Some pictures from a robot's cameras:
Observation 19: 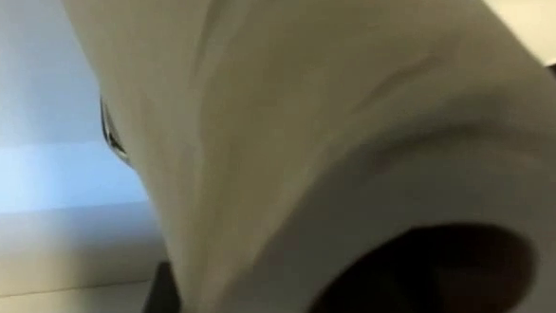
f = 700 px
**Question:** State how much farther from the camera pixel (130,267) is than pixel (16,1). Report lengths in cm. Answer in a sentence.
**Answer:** I'd say 18.6 centimeters.

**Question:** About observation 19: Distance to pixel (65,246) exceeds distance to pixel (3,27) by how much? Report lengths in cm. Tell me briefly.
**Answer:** Just about 14.1 centimeters.

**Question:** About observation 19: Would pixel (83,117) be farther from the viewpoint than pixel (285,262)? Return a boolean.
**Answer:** True

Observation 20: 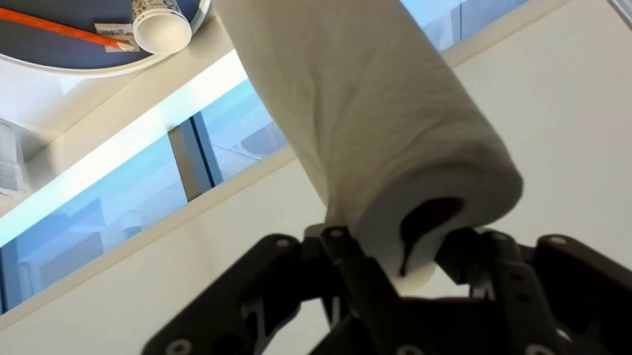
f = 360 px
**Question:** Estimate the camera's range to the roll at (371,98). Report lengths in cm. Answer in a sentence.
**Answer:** The depth is 13.2 centimeters.

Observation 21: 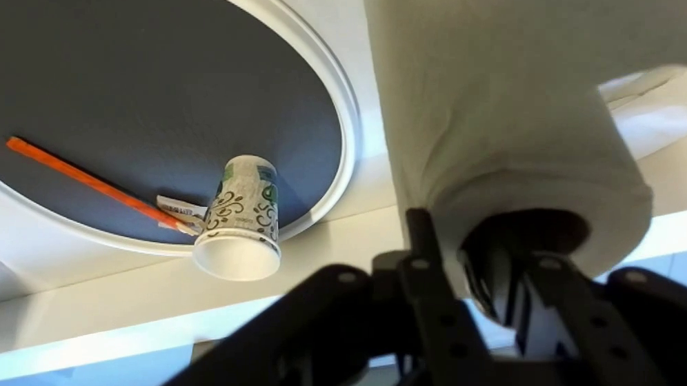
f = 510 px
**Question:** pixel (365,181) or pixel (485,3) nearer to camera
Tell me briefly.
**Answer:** Looks like pixel (485,3).

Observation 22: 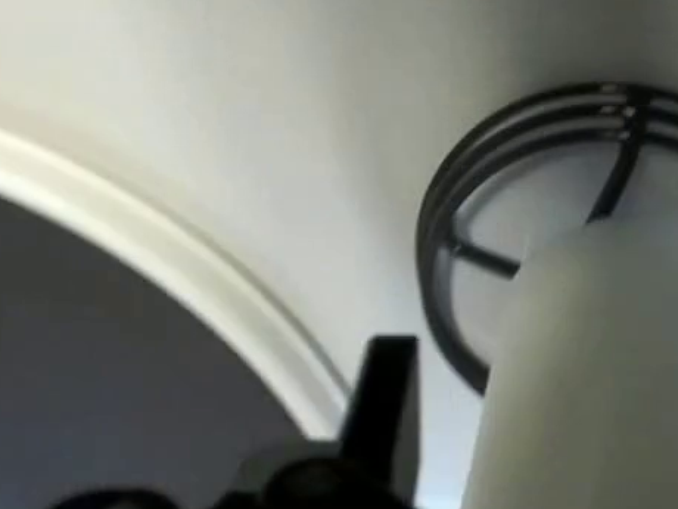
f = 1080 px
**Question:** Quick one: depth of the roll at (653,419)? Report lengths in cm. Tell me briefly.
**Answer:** Approximately 31.1 centimeters.

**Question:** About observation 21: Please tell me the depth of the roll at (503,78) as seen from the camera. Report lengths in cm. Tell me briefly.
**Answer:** Maybe 15.3 centimeters.

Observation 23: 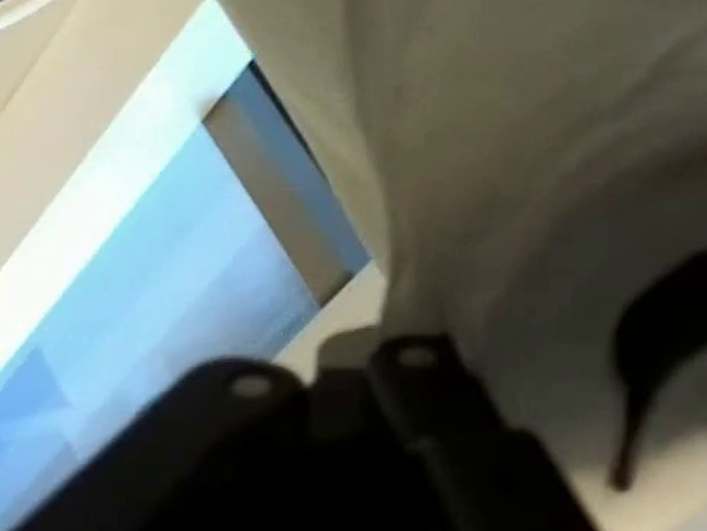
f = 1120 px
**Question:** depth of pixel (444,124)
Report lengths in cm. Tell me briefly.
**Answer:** Estimated at 13.1 centimeters.

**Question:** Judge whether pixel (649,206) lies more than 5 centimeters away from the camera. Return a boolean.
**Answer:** True

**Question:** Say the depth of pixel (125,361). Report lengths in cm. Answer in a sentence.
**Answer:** It's about 129.1 centimeters away.

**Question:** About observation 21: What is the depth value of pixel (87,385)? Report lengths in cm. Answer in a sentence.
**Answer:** Its depth is about 103.0 centimeters.

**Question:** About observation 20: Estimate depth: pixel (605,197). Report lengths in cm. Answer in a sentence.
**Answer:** I'd estimate 54.6 centimeters.

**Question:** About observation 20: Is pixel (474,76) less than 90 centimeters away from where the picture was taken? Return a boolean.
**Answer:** True

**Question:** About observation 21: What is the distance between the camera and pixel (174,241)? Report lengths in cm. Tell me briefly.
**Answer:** Depth: 72.5 centimeters.

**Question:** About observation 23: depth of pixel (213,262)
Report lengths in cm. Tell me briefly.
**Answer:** Maybe 115.4 centimeters.

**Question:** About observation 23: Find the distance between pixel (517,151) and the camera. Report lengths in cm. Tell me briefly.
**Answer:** Estimated at 12.5 centimeters.

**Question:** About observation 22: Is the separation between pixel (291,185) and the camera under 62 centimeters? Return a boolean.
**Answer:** True

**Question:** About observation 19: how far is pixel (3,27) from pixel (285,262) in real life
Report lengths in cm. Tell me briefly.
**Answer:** 36.0 centimeters or so.

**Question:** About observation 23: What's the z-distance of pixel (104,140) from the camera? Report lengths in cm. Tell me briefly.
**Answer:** Depth: 89.9 centimeters.

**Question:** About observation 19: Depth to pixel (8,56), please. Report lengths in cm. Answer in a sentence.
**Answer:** It's roughly 43.2 centimeters from the lens.

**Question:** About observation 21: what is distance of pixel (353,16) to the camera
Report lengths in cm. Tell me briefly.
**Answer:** Depth: 46.2 centimeters.

